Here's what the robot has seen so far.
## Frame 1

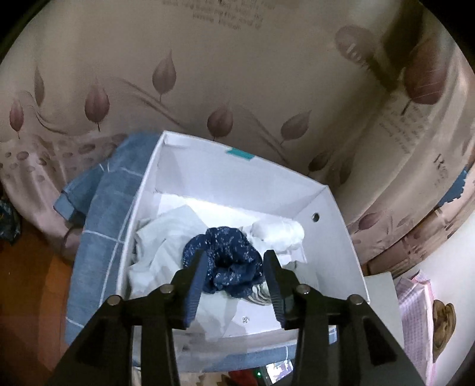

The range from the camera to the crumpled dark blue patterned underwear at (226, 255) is 187 millimetres.
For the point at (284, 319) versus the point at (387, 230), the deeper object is the point at (387, 230).
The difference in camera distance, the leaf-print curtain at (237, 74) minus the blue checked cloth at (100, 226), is 68 millimetres.
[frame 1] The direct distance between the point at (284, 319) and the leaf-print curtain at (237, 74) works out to 352 millimetres.
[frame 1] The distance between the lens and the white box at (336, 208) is 280 millimetres.
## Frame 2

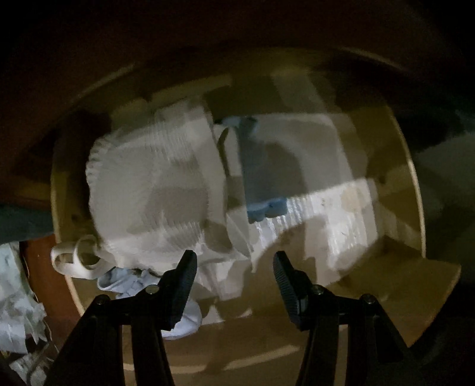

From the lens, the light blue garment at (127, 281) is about 137 millimetres away.
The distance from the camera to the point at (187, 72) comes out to 167 millimetres.
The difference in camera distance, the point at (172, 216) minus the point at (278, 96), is -64 millimetres.
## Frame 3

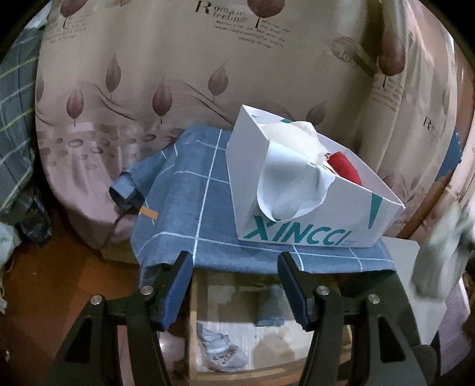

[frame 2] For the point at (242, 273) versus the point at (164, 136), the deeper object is the point at (242, 273).
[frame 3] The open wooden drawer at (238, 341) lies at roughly 296 millimetres from the camera.
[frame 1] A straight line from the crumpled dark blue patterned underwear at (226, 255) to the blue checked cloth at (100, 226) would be 179 millimetres long.
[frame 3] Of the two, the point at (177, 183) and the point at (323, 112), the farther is the point at (323, 112).
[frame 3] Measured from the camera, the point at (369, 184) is 309 millimetres away.
